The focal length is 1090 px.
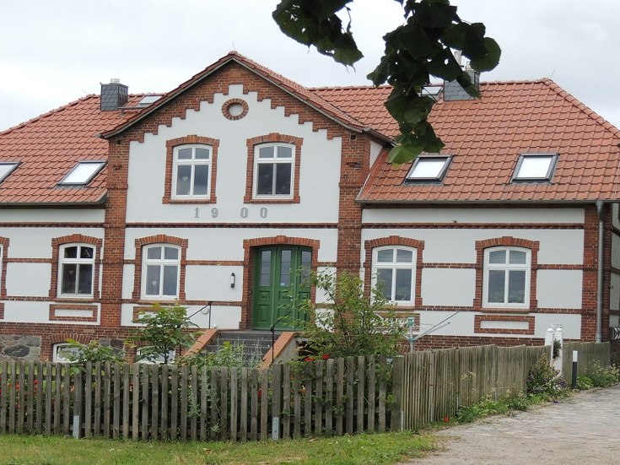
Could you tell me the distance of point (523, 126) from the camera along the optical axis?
85.0 feet

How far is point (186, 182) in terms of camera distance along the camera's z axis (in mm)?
26326

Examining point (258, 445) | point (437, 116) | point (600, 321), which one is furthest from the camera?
point (437, 116)

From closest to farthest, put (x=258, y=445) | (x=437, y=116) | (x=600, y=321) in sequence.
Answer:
1. (x=258, y=445)
2. (x=600, y=321)
3. (x=437, y=116)

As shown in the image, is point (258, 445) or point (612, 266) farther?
point (612, 266)

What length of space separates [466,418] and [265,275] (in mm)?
11844

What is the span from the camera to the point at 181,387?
45.5ft

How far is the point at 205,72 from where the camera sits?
25663 mm

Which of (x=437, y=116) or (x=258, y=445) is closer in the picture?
(x=258, y=445)

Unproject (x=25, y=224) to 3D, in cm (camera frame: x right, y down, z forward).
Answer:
(-707, -19, 2732)

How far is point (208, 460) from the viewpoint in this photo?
37.3 feet

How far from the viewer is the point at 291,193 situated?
25368 millimetres

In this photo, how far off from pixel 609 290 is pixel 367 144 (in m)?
6.26

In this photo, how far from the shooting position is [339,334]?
544 inches

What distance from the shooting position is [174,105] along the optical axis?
26158 mm

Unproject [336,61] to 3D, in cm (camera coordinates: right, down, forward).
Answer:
(14, -89, 566)

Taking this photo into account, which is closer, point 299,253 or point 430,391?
point 430,391

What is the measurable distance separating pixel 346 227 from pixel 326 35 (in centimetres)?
1935

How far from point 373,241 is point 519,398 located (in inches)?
339

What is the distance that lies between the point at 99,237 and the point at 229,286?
3645mm

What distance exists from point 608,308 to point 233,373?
12685mm

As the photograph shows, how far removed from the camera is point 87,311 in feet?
87.4

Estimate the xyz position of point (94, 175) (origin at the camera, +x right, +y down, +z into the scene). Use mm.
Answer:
(-5395, -1418, 27517)
